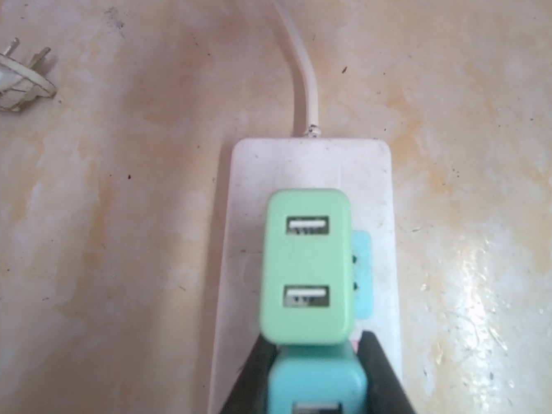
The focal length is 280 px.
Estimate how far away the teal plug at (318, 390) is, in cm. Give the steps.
Real span ≈ 2.6 cm
Endpoints: (267, 390), (366, 390)
Span in the image = 366 − 267 = 99 px
Distance from the camera = focal length × real span ÷ span in the image = 280 × 2.6 ÷ 99 = 7.4 cm
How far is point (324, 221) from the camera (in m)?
0.086
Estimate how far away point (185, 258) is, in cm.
15.3
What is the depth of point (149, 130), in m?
0.174
